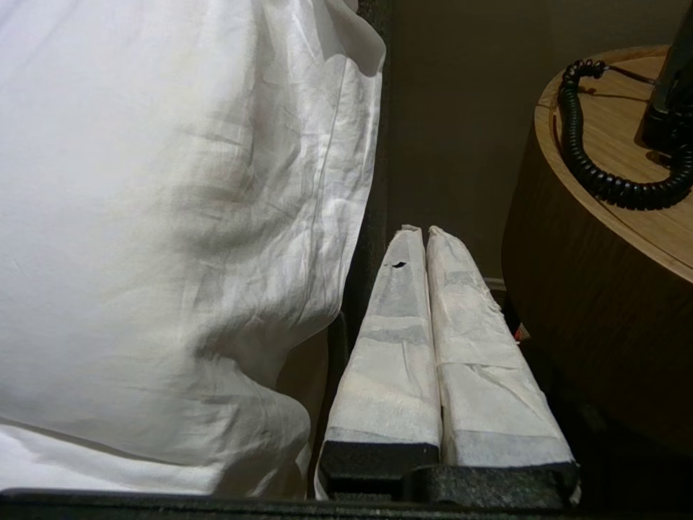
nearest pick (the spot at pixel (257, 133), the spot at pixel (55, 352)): spot at pixel (55, 352)
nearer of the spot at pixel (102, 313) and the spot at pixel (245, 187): spot at pixel (102, 313)
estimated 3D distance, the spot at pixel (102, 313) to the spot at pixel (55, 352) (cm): 2.7
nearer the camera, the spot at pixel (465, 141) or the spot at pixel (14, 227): spot at pixel (14, 227)
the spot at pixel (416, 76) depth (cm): 64.9
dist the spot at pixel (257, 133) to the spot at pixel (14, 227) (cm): 13.4
